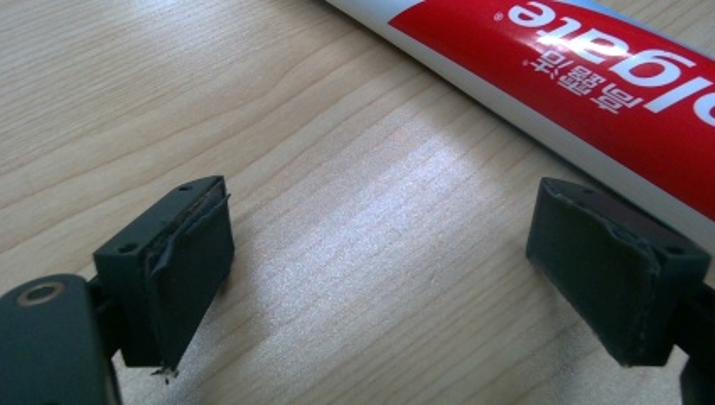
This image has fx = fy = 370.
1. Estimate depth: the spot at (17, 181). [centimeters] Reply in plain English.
From where the picture was taken, the spot at (17, 181) is about 10.9 cm away.
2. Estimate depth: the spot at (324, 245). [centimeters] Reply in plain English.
From where the picture was taken, the spot at (324, 245) is about 10.3 cm away.
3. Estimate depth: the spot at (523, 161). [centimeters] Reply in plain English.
From where the picture was taken, the spot at (523, 161) is about 11.6 cm away.
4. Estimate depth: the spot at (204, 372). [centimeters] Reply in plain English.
From where the picture was taken, the spot at (204, 372) is about 8.9 cm away.
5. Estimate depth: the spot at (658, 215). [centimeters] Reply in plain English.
From where the picture was taken, the spot at (658, 215) is about 9.5 cm away.
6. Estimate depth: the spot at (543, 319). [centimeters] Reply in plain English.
From where the picture was taken, the spot at (543, 319) is about 9.6 cm away.
